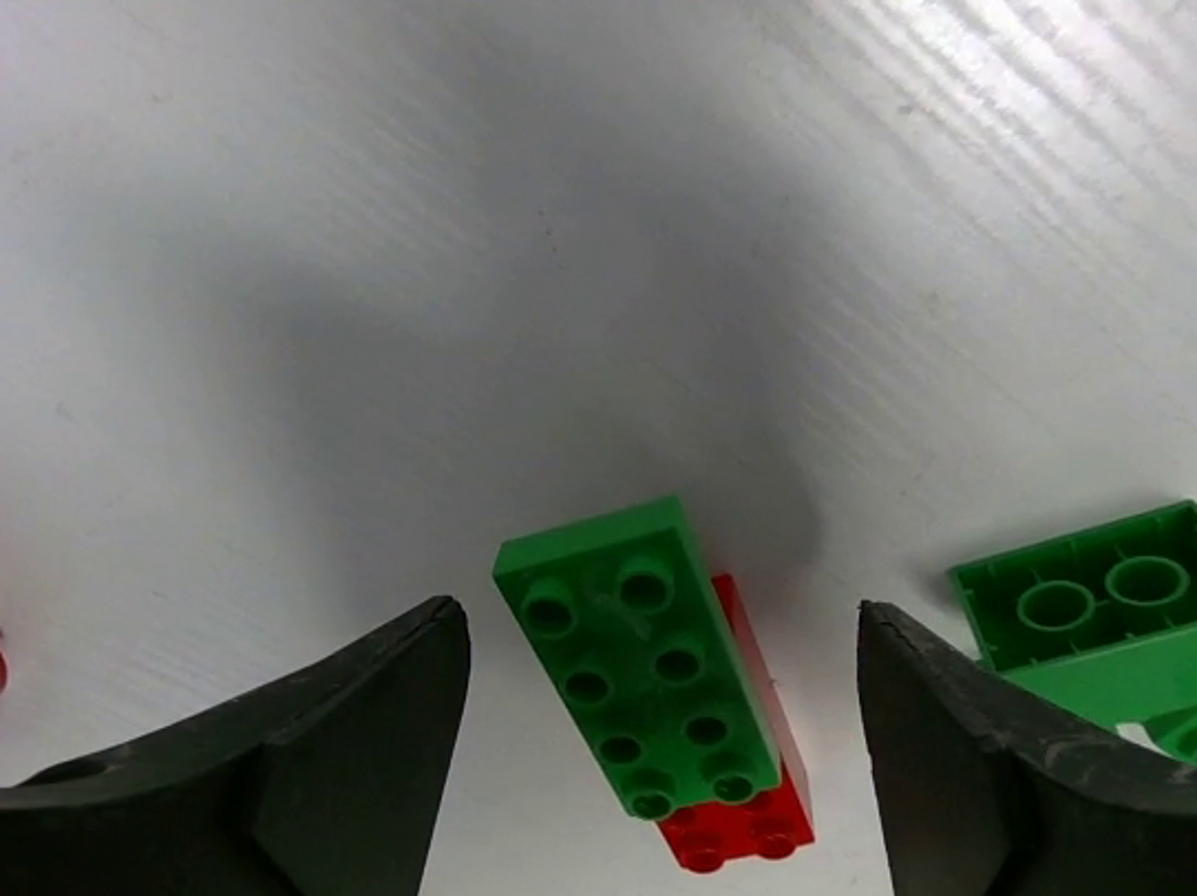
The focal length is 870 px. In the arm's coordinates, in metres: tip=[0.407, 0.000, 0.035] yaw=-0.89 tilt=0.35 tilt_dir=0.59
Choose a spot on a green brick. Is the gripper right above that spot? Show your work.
Green brick: at (610, 601)
Spot straight below the gripper: (659, 620)
Gap right in the image ≈ -0.008 m
Gap up in the image ≈ 0.008 m
Image right, in the arm's axes = (cos(yaw), sin(yaw)) = (cos(-0.89), sin(-0.89)) = (0.629, -0.777)
Image up, in the arm's axes = (-sin(yaw), cos(yaw)) = (0.777, 0.629)
Move = gap right × image right + gap up × image up = -0.008 × (0.629, -0.777) + 0.008 × (0.777, 0.629) = (0.001, 0.011) m
Goal = tip + move = (0.407, 0.000) + (0.001, 0.011) = (0.408, 0.011) m
Distance to move = √(0.001² + 0.011²) = 0.011 m
Lined up (within 0.02 m)? 0.011 < 0.02, so yes
